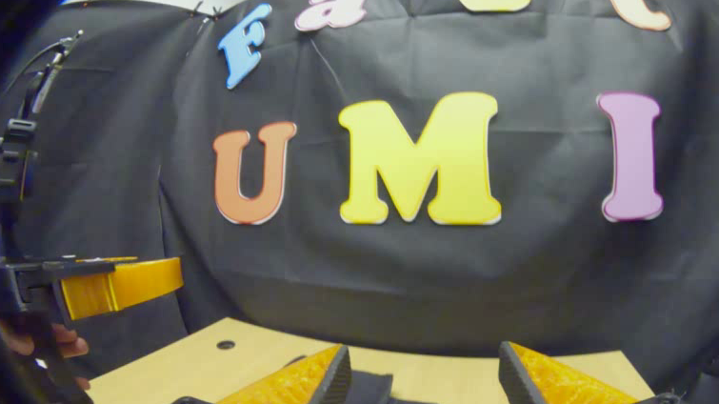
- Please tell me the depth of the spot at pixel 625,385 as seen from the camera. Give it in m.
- 0.308 m
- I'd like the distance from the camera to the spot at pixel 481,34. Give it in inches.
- 22.8 in
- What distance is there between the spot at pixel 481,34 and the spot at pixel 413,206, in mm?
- 493 mm
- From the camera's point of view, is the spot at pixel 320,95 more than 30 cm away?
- yes
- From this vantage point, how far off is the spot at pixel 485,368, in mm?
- 527 mm
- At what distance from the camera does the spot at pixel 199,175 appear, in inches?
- 34.9 in
